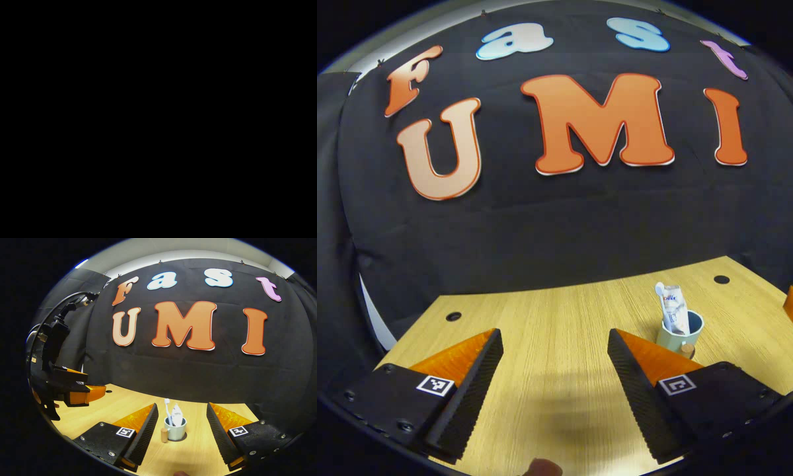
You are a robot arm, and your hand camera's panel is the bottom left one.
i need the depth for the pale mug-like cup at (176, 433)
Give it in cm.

24.2 centimeters

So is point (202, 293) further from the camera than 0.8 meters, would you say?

no

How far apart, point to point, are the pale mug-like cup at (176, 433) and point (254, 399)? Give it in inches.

21.7 inches

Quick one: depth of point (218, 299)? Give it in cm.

43.9 centimeters

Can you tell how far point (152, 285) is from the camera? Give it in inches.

24.4 inches

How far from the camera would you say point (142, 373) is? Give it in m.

0.693 meters

